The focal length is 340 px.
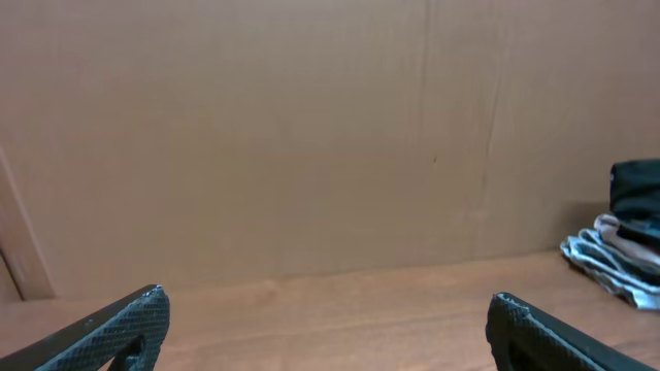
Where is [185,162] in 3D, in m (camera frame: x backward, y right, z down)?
(-0.556, -0.243, -0.041)

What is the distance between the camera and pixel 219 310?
564 mm

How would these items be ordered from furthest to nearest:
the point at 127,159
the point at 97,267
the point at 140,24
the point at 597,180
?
the point at 597,180
the point at 97,267
the point at 127,159
the point at 140,24

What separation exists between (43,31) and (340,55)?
42.7cm

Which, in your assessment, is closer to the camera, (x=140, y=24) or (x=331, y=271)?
(x=140, y=24)

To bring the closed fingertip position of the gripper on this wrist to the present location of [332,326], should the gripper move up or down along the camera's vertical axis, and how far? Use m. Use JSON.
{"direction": "down", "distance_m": 0.182}

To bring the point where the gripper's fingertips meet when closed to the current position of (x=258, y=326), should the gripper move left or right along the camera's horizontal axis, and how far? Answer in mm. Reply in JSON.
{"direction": "left", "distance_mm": 113}

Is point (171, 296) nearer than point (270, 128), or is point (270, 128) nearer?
point (270, 128)

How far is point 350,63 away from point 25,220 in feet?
1.97

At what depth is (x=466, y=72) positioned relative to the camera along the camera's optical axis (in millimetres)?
562

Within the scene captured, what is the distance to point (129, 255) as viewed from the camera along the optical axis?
59.8 cm

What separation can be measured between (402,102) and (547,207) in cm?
38.0

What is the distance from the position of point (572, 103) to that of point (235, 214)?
644 millimetres

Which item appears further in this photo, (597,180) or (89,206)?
(597,180)

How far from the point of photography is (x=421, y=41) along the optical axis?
0.54 meters

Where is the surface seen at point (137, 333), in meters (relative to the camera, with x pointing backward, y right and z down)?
(-0.081, -0.047, 0.036)

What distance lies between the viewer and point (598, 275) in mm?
580

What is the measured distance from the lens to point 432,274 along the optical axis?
645 mm

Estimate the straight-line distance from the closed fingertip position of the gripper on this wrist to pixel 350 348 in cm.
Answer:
41.9

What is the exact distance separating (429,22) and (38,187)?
68.7 centimetres

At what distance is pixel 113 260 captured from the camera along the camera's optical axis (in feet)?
1.96

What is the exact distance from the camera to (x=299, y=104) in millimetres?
547

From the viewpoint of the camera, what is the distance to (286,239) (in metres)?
0.62

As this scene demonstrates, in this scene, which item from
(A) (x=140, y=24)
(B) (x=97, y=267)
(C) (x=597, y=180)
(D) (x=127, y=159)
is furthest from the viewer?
(C) (x=597, y=180)

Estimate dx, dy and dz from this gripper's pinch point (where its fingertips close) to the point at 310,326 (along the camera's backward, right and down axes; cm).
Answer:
(-42.3, -3.1, 18.3)

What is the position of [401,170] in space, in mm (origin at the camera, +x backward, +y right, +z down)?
(-606, 127, -29)

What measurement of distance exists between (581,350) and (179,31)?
56.9 cm
